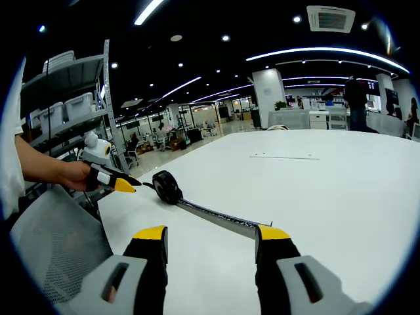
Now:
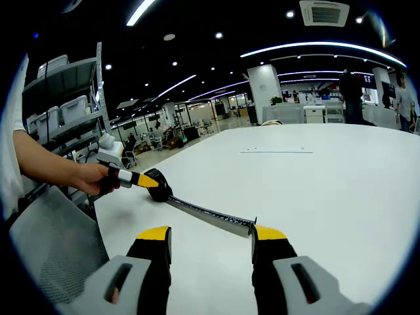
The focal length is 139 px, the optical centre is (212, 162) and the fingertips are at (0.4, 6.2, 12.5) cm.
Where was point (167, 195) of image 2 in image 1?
[177, 197]
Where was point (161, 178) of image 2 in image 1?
[172, 181]
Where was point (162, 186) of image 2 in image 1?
[172, 189]
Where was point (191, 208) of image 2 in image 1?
[204, 212]
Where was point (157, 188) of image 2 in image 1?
[167, 191]
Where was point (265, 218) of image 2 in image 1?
[277, 222]
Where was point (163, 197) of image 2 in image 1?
[172, 199]
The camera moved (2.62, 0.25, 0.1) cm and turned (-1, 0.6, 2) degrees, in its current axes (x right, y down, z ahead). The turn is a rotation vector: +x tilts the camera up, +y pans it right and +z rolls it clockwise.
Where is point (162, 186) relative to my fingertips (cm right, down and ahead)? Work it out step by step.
In image 1: (172, 189)
Lens distortion: small
With the camera's turn undone = (172, 189) rotated by (1, -0.6, -2) degrees = (171, 188)
Disparity in x = 171 - 162 = 9 px, too small to triangulate
Depth ≈ 35.0 cm
Right of the camera ≈ -13.2 cm
Down from the camera ≈ 6.5 cm
Offset = (right, down, depth) - fingertips = (-13.2, 6.5, 35.0) - (0.4, 6.2, 12.5) = (-13.6, 0.3, 22.5) cm
Would closing now pinch that exact spot? no
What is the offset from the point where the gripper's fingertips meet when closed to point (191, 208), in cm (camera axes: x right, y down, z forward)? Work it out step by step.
In image 1: (204, 212)
Lens distortion: small
With the camera's turn undone = (204, 212) rotated by (1, -0.6, -2) degrees = (204, 210)
Disparity in x = 204 - 191 = 13 px
Pixels from centre = 204 - 212 = -8 px
Depth = (focal length * move right - pixels from centre * move ahead) / disparity = (139 * 2.62 - (-8) * 0.1) / 13 = (364.18 - (-0.8)) / 13 = 364.98 / 13 = 28.1 cm
Right of the camera ≈ -4.3 cm
Down from the camera ≈ 9.7 cm
Offset = (right, down, depth) - fingertips = (-4.3, 9.7, 28.1) - (0.4, 6.2, 12.5) = (-4.7, 3.5, 15.6) cm
Would closing now pinch that exact spot? no
